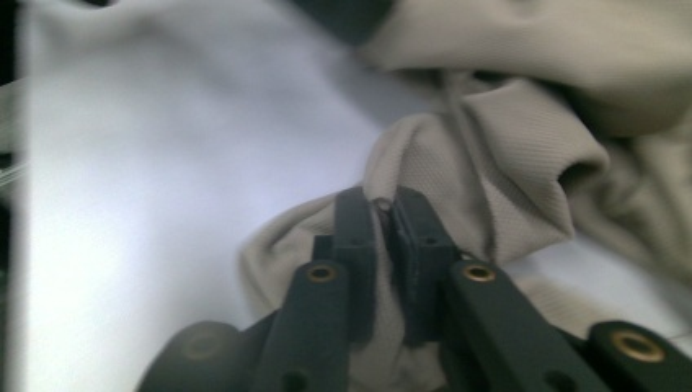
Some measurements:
From the viewpoint of this photo, pixel (x=31, y=309) is 11.4 centimetres away.
Seen from the camera, of pixel (x=134, y=28) and the garment located at (x=482, y=164) the further one is pixel (x=134, y=28).
Pixel (x=142, y=151) is more remote from the camera than pixel (x=441, y=325) by 6.9 centimetres.
Seen from the camera, pixel (x=397, y=66) lies further off than pixel (x=415, y=249) by about 7.0 centimetres.
distance from the garment located at (x=482, y=164) to pixel (x=134, y=28) is roughly 19.2 centimetres
Along the camera's viewing axis, pixel (x=345, y=234) is 8.1 centimetres out.
